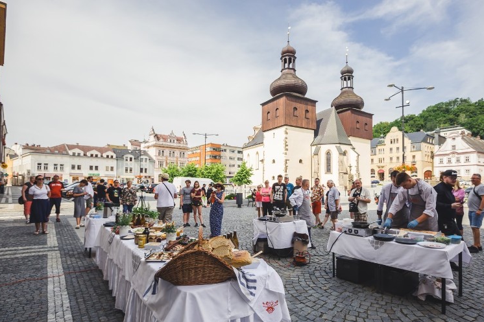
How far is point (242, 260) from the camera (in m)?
2.53
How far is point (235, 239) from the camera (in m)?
3.48
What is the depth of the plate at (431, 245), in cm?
362.3
